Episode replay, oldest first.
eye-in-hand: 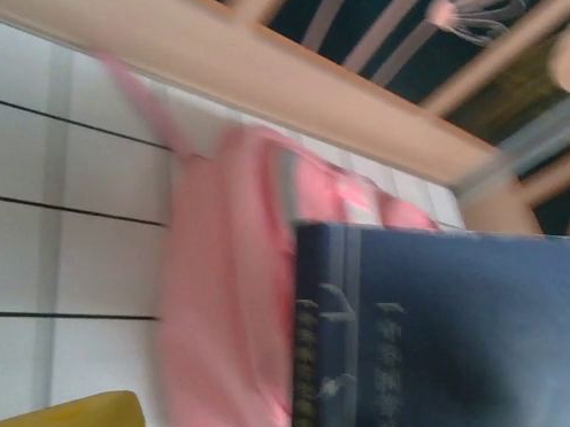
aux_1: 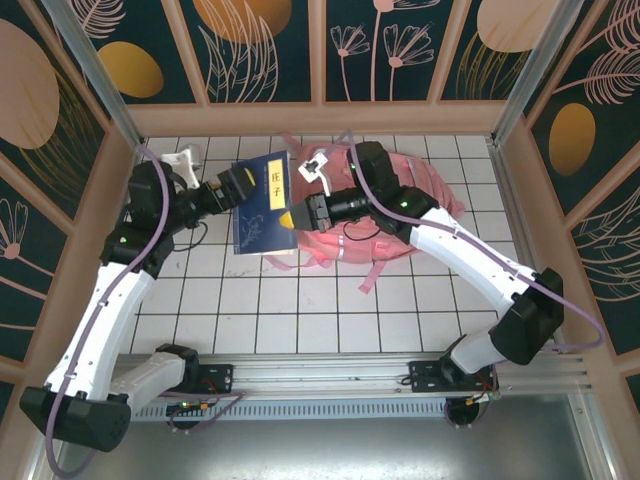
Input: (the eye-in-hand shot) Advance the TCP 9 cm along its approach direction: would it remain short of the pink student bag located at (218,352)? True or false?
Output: true
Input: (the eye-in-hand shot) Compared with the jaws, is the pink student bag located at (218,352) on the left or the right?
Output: left
